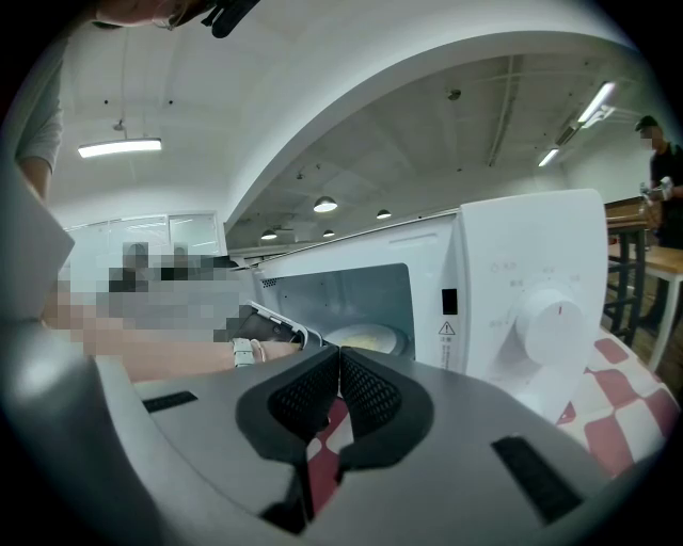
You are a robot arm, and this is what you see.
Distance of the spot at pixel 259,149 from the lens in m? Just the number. 1.6
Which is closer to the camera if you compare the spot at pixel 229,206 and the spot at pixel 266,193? spot at pixel 229,206
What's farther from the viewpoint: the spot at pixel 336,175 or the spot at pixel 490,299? spot at pixel 336,175
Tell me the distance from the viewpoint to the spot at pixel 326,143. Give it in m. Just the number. 2.8
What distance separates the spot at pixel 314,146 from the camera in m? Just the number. 2.8
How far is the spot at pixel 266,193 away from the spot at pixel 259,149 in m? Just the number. 2.6
